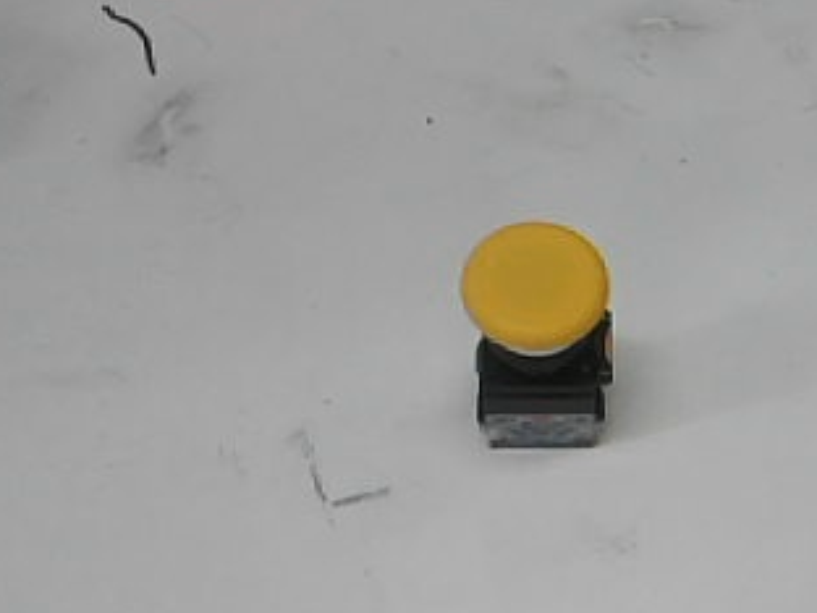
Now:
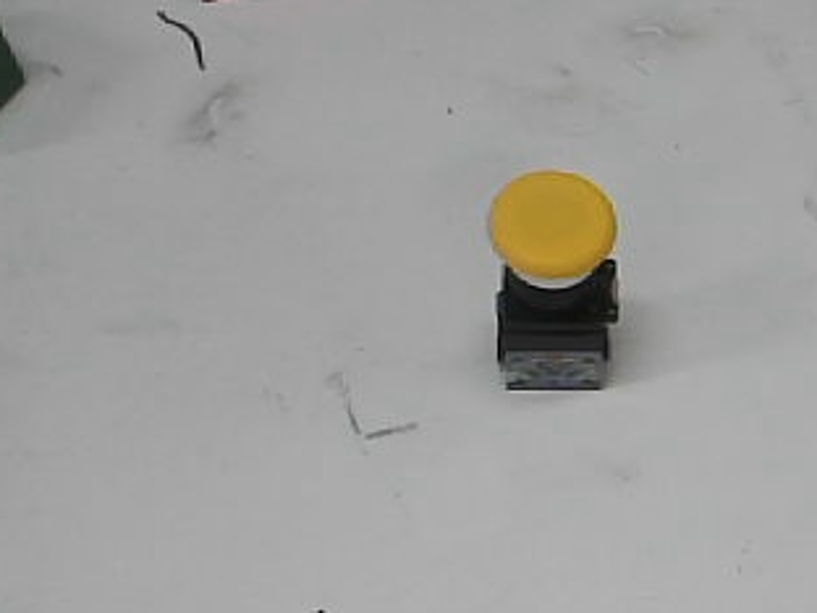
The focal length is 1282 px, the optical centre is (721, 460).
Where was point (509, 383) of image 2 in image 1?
[491, 442]
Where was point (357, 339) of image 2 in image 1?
[323, 390]
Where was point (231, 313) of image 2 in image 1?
[183, 360]
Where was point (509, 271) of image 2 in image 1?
[487, 339]
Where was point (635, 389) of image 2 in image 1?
[633, 445]
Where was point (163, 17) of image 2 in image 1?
[109, 12]
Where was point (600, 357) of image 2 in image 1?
[594, 417]
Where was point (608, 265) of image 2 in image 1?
[601, 326]
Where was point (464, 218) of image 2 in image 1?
[444, 247]
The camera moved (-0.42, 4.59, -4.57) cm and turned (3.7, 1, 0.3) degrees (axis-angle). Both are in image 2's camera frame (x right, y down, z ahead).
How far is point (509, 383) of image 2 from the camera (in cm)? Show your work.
Same point in image 1: (491, 442)
Lens distortion: small
With the camera's turn undone = (491, 442) rotated by (-3.7, -1, -0.3) degrees = (468, 526)
Disparity in y = 526 − 383 = 143 px
Pixels from centre = 526 − 460 = 66 px
Depth = (focal length × move down − pixels from centre × move ahead) / disparity = (1282 × 4.59 − 66 × (-4.57)) / 143 = (5884.38 − (-301.62)) / 143 = 6186 / 143 = 43.3 cm
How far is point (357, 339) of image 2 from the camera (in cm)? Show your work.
Same point in image 1: (323, 390)
Lens distortion: small
With the camera's turn undone = (323, 390) rotated by (-3.7, -1, -0.3) degrees = (299, 475)
Disparity in y = 475 − 339 = 136 px
Pixels from centre = 475 − 460 = 15 px
Depth = (focal length × move down − pixels from centre × move ahead) / disparity = (1282 × 4.59 − 15 × (-4.57)) / 136 = (5884.38 − (-68.55)) / 136 = 5952.93 / 136 = 43.8 cm
